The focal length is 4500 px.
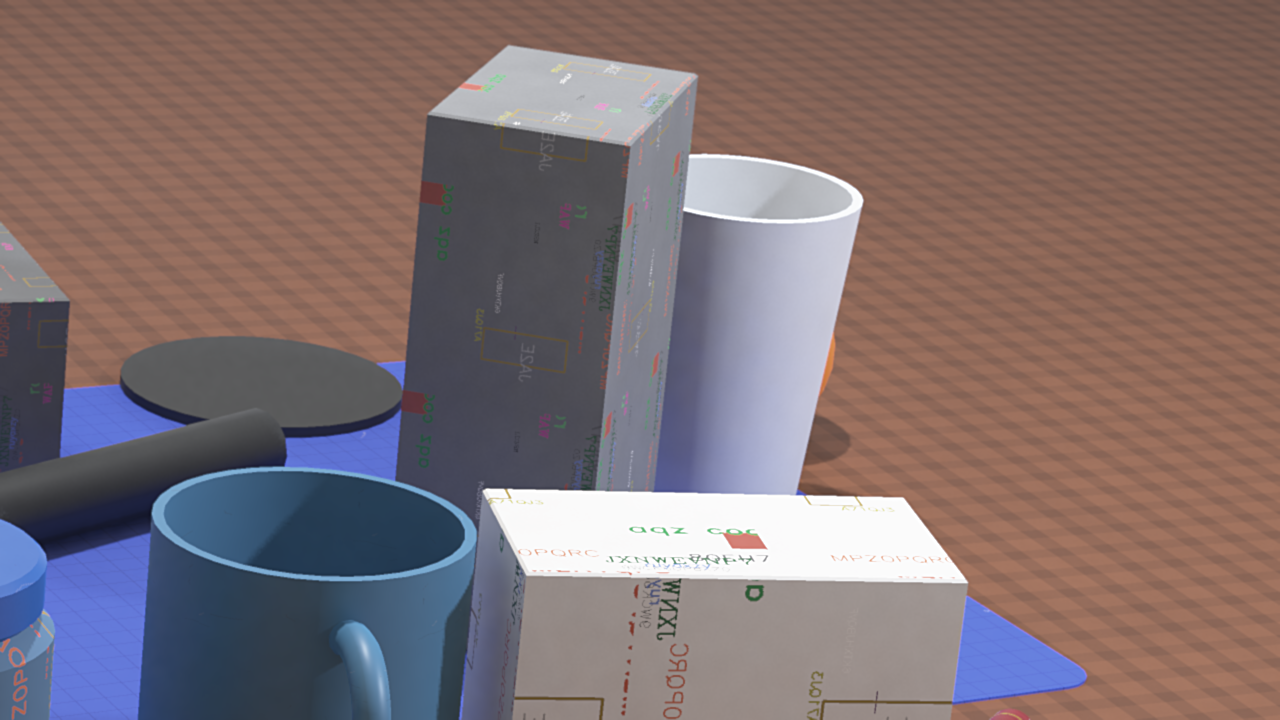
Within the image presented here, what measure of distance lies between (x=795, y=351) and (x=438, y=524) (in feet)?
0.78

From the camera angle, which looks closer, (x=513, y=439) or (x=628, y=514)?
(x=628, y=514)

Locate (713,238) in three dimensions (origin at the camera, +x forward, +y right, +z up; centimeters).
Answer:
(140.4, 2.3, 3.8)

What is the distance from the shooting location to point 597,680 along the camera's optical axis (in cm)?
118.6

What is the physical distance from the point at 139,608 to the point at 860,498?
0.23m

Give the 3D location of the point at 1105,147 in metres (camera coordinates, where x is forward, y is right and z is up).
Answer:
(1.988, 0.206, 0.094)

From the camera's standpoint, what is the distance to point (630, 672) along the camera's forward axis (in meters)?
1.19

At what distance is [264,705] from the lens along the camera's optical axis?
3.807 ft

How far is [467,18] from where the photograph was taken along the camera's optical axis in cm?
210.0

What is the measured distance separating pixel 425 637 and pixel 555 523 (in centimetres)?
6.0

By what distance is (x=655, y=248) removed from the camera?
1.34 meters

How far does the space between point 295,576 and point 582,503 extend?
0.11m

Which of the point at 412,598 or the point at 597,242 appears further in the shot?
the point at 597,242

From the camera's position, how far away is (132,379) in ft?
5.03

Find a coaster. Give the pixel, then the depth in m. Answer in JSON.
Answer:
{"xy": [264, 382], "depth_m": 1.544}

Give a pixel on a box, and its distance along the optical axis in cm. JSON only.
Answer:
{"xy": [544, 278], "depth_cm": 129.7}

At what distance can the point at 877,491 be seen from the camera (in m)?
1.51

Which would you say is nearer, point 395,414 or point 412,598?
point 412,598

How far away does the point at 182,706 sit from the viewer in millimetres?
1172
